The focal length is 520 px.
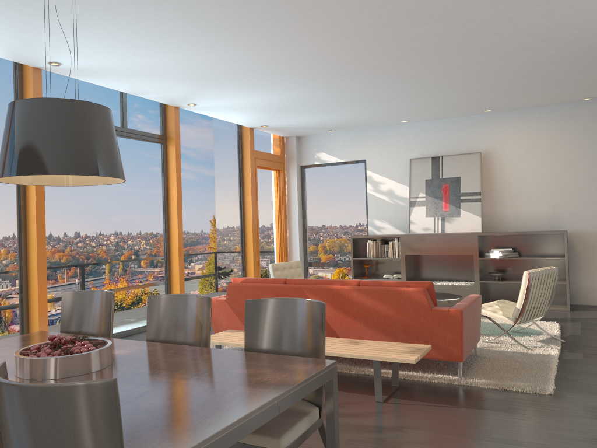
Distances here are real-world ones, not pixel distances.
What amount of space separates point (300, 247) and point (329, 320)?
18.0 ft

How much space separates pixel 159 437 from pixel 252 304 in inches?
47.8

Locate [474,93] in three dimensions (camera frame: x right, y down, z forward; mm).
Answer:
(2473, -1772, 7250)

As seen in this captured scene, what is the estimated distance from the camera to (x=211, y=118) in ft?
28.1

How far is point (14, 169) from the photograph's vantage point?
87.3 inches

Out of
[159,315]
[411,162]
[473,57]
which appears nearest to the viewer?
[159,315]

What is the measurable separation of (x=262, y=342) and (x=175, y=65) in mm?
3852

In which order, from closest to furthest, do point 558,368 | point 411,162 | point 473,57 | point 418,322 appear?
point 418,322
point 558,368
point 473,57
point 411,162

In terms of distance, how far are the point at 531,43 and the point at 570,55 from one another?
0.77m

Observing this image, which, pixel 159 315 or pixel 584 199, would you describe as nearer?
pixel 159 315

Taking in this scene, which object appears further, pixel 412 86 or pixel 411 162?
pixel 411 162

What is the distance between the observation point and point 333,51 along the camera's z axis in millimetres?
5322

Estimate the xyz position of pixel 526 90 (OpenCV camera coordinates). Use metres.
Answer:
(3.18, -1.80, 7.22)

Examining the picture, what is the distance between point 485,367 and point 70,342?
3.61 metres

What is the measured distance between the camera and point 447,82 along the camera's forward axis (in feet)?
21.9

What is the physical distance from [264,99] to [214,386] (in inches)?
222

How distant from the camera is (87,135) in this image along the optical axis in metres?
2.31

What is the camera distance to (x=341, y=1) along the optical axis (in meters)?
4.16

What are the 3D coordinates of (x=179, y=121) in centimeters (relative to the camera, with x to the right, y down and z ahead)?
(-174, -144, 754)

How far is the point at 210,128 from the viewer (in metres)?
8.51

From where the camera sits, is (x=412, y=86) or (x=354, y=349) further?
(x=412, y=86)

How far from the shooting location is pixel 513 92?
287 inches

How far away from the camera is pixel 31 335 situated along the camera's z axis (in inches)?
130
